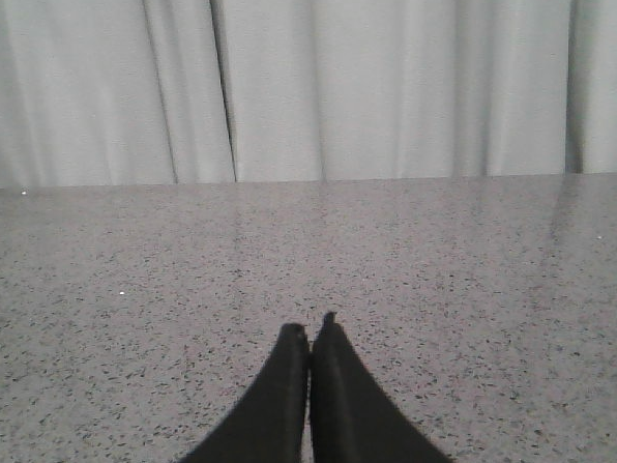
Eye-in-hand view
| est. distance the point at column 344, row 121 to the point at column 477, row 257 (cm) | 26.9 |
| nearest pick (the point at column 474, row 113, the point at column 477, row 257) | point at column 477, row 257 |
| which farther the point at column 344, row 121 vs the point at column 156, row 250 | point at column 344, row 121 |
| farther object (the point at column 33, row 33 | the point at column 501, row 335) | point at column 33, row 33 |
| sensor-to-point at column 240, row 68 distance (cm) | 55.1 |
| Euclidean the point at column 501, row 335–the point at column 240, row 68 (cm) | 39.0 |
